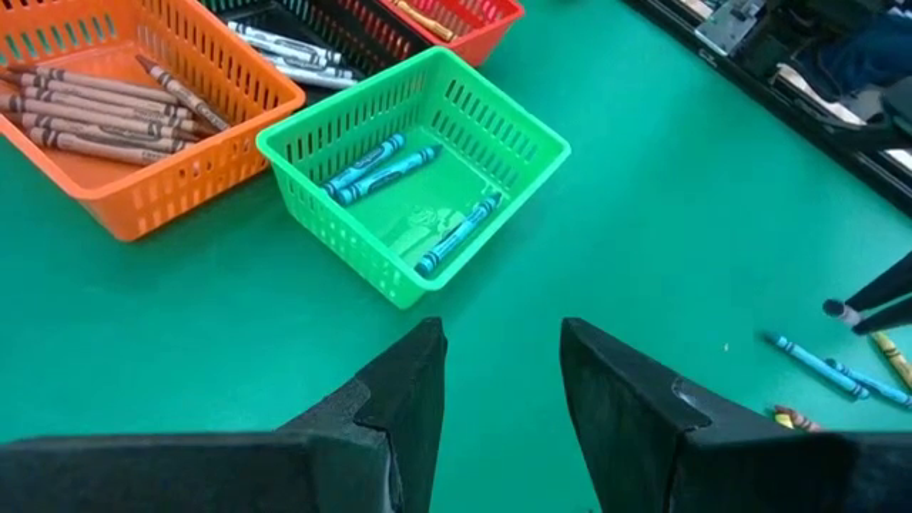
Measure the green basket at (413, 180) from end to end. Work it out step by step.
Actual span ≈ 11.3 cm
Edge pixels: (340, 92), (491, 238)
Span in the image = sqrt((491 - 340)^2 + (238 - 92)^2) = 210 px
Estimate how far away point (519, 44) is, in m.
0.452
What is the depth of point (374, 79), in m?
0.261
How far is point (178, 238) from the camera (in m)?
0.239
